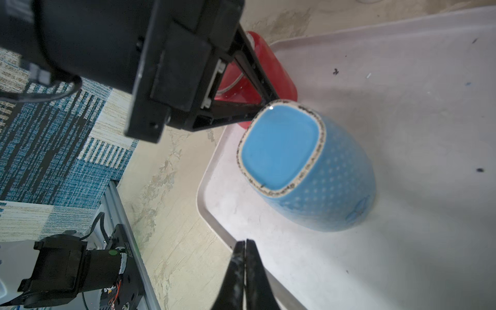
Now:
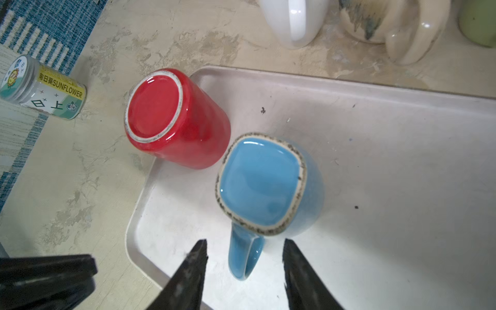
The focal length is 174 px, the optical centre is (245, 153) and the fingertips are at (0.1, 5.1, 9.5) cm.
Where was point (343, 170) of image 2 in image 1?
[456, 123]
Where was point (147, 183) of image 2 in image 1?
[217, 150]
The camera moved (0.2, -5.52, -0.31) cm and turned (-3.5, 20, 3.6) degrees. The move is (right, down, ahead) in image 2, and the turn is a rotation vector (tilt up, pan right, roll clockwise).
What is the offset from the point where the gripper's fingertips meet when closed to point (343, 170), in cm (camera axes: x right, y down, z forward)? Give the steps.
Match in image 1: (456, 123)
Lens distortion: small
Without the rotation = (456, 123) rotated by (3.5, -20, -3.6) degrees = (347, 113)
Parallax in y = 113 − 170 = -57 px
Pixels from centre = 113 − 153 = -40 px
Depth = (focal length × move down − pixels from centre × move ahead) / parallax = (174 × (-5.52) − (-40) × (-0.31)) / (-57) = (-960.48 − 12.4) / (-57) = -972.88 / (-57) = 17.1 cm
Right of the camera ≈ 9.7 cm
Down from the camera ≈ 1.5 cm
From the fingertips = (right, down, depth) − fingertips = (9.7, 1.5, 17.1) − (0.1, 5.1, 9.5) = (9.6, -3.6, 7.6) cm
Would the fingertips close on that exact spot? no
